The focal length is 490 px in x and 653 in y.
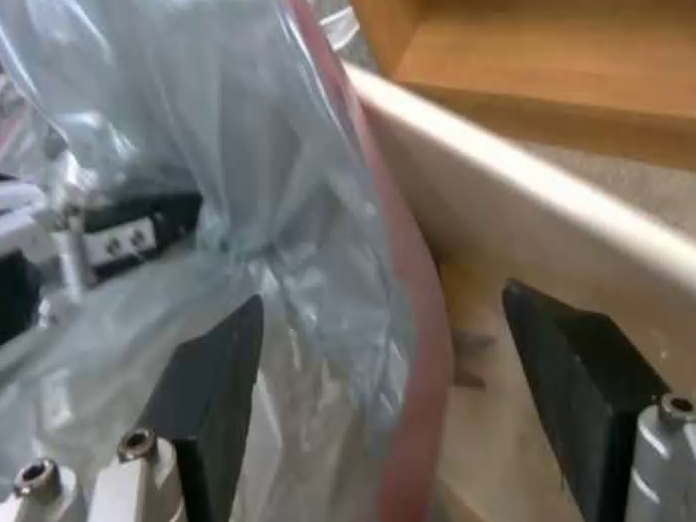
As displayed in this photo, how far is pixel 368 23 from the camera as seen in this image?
0.548 metres

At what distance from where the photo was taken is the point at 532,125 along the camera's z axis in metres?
0.521

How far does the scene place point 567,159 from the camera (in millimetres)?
511

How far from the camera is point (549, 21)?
1.677ft

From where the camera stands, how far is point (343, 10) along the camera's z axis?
2.777ft

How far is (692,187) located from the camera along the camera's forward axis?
436mm

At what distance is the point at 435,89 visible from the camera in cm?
55.6

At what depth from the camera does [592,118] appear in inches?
18.39

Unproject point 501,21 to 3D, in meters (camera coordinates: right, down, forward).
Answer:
(0.169, -0.198, 0.544)

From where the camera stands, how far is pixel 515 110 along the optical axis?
1.713ft
